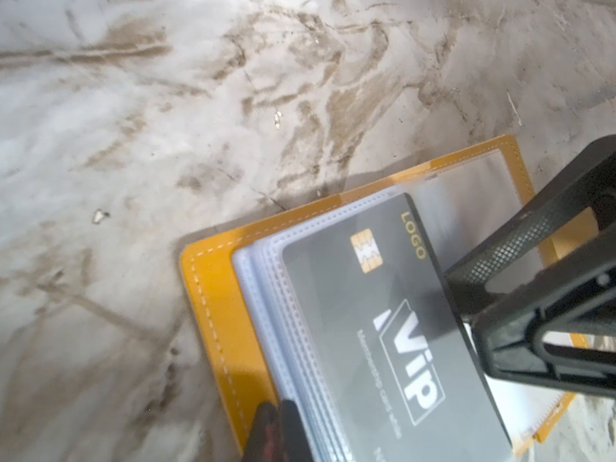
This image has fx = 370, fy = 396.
1. Would light from a torch held at the Vip card seen at (388, 325) have to travel left or right across the picture to reach the sleeves seen at (261, 269)?
left
2. Camera's view: is leftward or rightward the way to push the sleeves seen at (261, 269) so it ends up touching the Vip card seen at (388, 325)?
rightward
